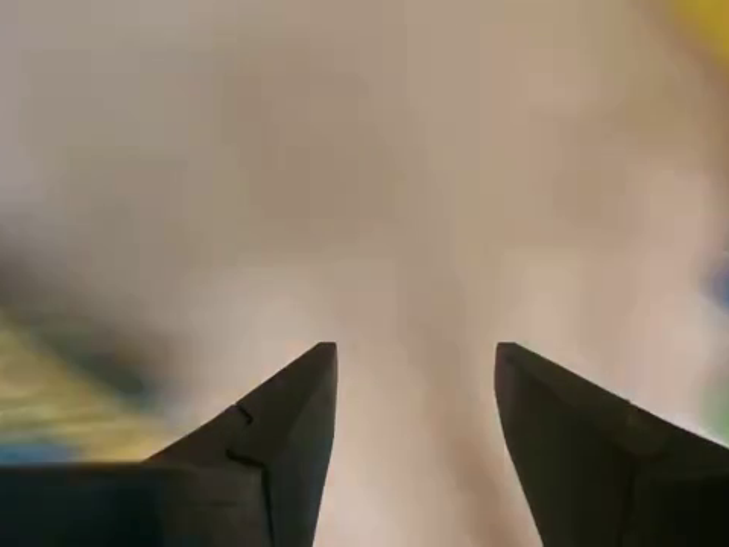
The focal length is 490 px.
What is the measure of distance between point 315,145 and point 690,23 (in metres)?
0.125

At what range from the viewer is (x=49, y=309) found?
13.1 centimetres

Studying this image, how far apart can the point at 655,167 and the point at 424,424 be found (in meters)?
0.121

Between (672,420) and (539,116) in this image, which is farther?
(672,420)

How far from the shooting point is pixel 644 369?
19.9cm

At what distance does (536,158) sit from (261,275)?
0.302ft

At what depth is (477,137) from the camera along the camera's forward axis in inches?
5.74

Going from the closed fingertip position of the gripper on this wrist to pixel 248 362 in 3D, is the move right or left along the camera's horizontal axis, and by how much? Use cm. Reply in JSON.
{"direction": "left", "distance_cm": 4.9}

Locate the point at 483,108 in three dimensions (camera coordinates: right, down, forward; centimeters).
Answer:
(3.5, -4.8, 14.3)

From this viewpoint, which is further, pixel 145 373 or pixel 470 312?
pixel 470 312

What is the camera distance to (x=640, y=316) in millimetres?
188

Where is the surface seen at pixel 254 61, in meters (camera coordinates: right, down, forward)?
(-0.027, -0.053, 0.124)

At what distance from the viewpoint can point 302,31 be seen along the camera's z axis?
0.124 metres

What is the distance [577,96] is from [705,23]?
0.160 feet

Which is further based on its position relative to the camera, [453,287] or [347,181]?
[453,287]

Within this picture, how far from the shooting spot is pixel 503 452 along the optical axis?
0.636 feet

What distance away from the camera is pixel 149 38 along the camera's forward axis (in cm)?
11.7

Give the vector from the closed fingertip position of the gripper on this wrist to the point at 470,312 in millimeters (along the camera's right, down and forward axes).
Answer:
(22, -6, 58)

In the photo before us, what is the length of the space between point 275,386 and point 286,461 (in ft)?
0.064

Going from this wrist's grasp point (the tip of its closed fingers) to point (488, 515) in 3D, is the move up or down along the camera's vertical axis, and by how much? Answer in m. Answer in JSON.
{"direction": "down", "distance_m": 0.083}

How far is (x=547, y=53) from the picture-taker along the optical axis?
0.142m

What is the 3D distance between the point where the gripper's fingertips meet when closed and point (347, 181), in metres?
0.058

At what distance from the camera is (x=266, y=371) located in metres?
0.155

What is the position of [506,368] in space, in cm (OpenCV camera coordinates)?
(2.9, 1.9, 10.0)

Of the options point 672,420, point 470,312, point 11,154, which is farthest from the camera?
point 672,420

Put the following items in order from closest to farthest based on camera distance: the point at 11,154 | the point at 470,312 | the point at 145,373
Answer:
the point at 11,154, the point at 145,373, the point at 470,312
